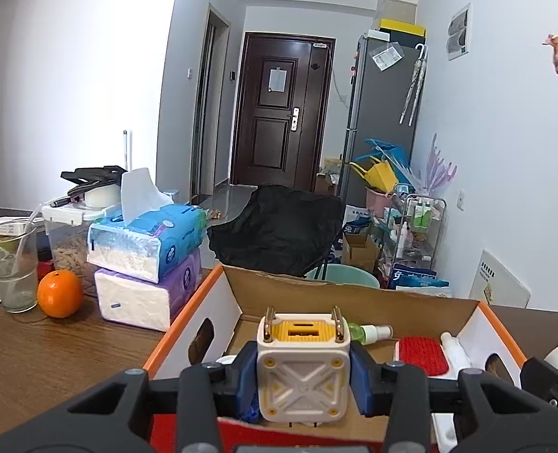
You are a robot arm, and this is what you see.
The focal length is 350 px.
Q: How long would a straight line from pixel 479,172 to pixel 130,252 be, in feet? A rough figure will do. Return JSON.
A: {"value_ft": 5}
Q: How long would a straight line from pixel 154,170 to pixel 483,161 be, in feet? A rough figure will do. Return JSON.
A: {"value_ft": 7}
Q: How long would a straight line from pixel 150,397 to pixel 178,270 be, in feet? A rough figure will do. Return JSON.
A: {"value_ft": 1}
